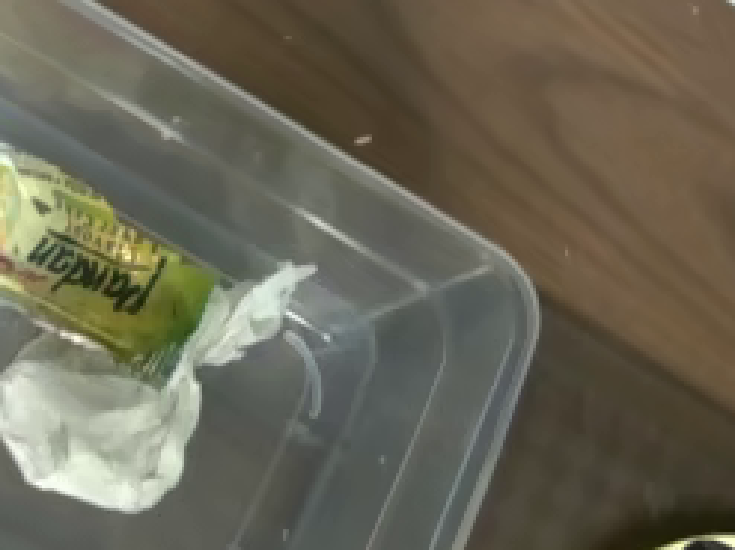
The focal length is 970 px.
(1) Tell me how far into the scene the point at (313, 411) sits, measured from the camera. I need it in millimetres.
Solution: 337
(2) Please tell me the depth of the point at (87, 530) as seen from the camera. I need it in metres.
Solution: 0.298
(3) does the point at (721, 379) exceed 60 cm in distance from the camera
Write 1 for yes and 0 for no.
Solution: 0
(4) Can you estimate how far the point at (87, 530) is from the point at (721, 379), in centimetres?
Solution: 26.2
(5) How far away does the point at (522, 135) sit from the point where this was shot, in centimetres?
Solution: 41.3
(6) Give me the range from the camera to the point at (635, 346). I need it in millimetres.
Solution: 406
